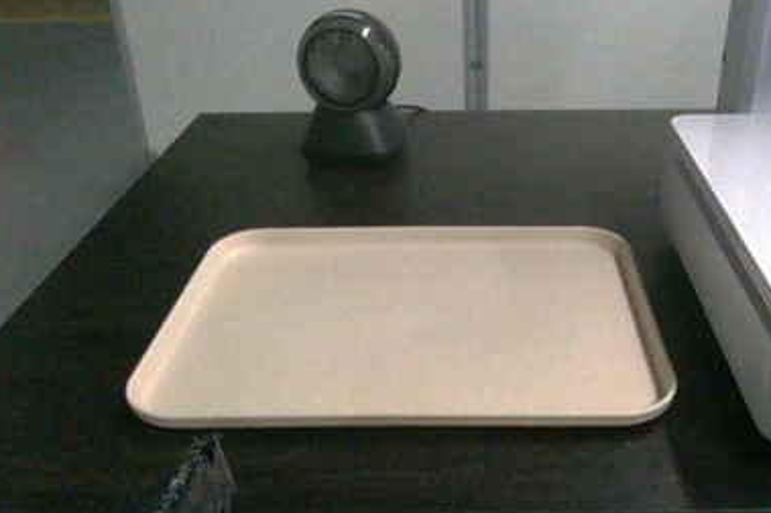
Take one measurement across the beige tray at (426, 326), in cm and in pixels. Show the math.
Actual span ≈ 29.9 cm
Edges: (161, 328), (653, 325)
Apparent span = √((653 - 161)² + (328 - 325)²) = 492 px
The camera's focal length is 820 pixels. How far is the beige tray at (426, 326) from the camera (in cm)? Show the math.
Depth = focal length · actual span / apparent span = 820 · 29.9 / 492 = 49.8 cm
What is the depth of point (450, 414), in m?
0.43
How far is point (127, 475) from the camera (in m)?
0.40
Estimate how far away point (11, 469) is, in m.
0.41
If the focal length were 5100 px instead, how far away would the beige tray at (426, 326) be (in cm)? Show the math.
Depth = focal length · actual span / apparent span = 5100 · 29.9 / 492 = 309.9 cm
